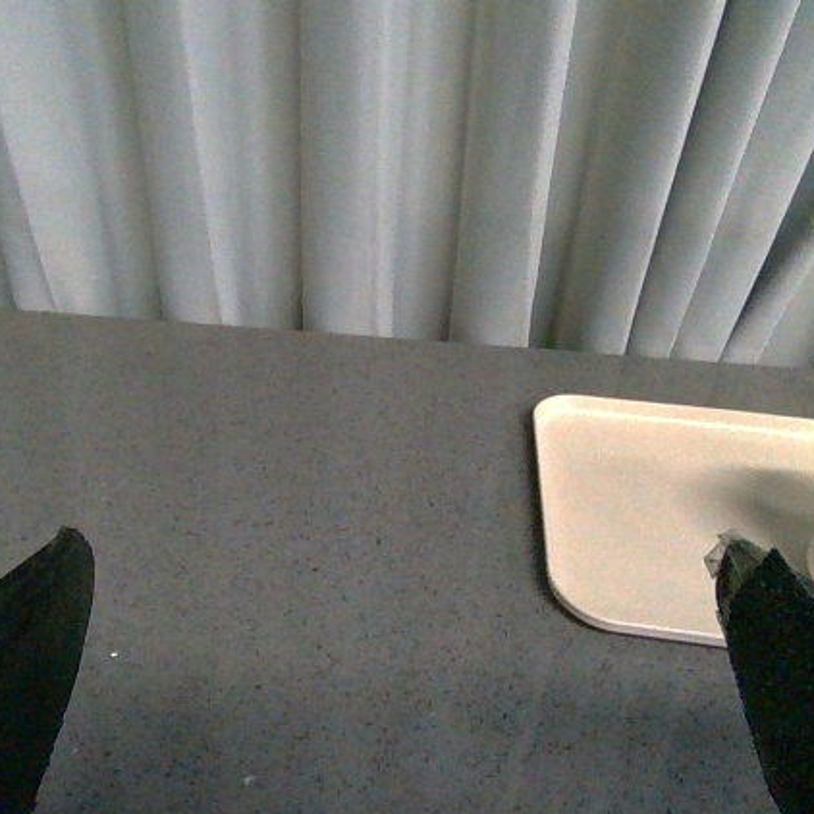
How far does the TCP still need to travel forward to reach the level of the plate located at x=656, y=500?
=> Estimated 12.3 in.
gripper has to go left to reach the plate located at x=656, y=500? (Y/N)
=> N
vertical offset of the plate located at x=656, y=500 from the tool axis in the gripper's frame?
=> Shift 9.1 in down.
